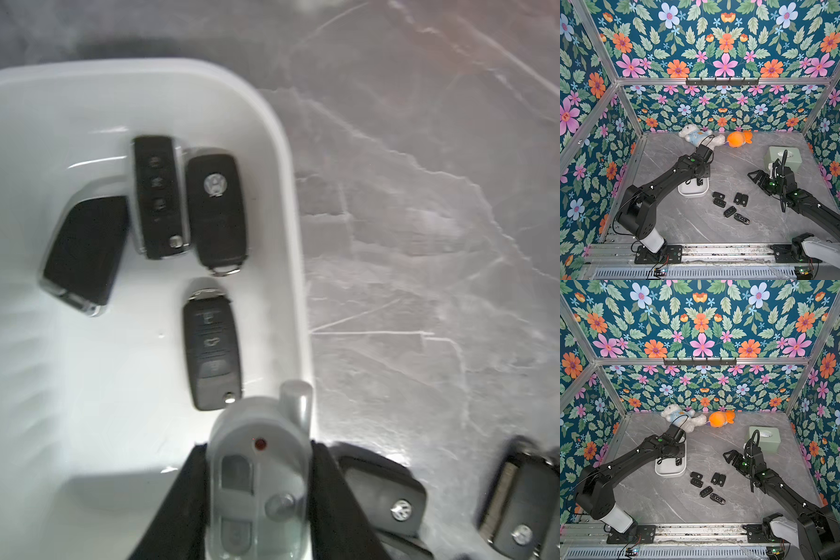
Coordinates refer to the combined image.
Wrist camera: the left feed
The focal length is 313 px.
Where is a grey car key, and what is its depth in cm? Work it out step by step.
Location: (259, 490)
Edges: (208, 468), (311, 470)
Apparent size = √((311 - 208)² + (470 - 468)²) = 103 px
Real size ≈ 2.5 cm
Distance from the camera = focal length × real size / apparent size = 313 × 2.5 / 103 = 7.6 cm
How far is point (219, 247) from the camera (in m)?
0.190
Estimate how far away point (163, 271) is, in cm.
20.5
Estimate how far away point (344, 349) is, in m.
0.218
